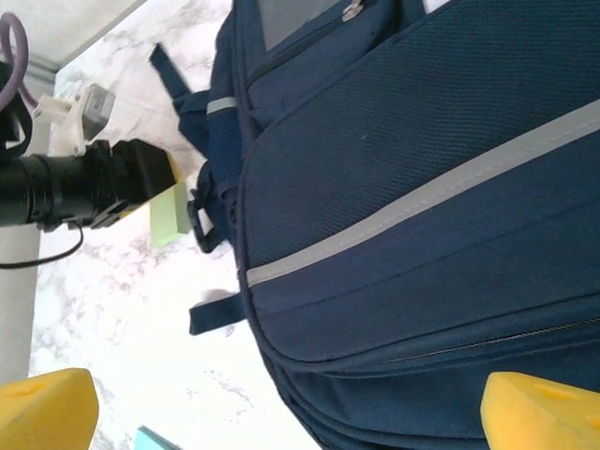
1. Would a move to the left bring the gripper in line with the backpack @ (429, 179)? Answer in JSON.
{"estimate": false}
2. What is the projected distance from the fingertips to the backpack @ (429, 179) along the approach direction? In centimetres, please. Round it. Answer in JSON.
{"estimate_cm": 10}
